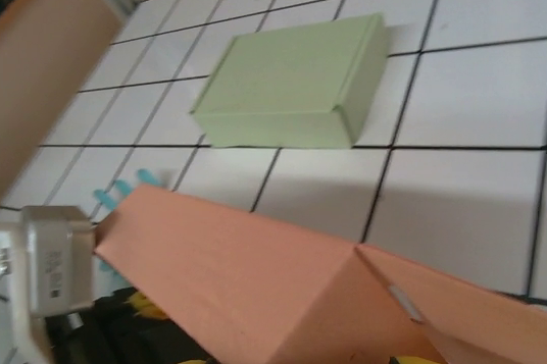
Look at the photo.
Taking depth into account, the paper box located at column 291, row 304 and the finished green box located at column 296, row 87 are 26.2 cm apart.
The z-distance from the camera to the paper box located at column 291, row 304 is 8.9 cm.
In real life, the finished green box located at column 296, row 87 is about 15.7 cm long.
